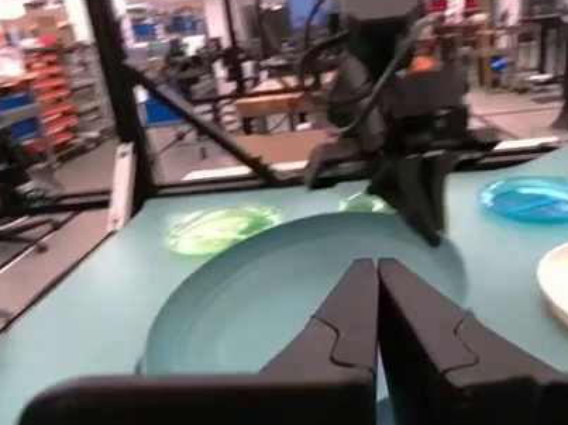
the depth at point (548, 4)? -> That's 397.0 cm.
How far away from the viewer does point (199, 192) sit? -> Maybe 80.5 cm.
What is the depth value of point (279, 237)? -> About 44.6 cm.
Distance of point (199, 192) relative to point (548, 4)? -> Just about 449.5 cm.
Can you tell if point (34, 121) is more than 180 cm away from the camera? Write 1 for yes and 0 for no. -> 1
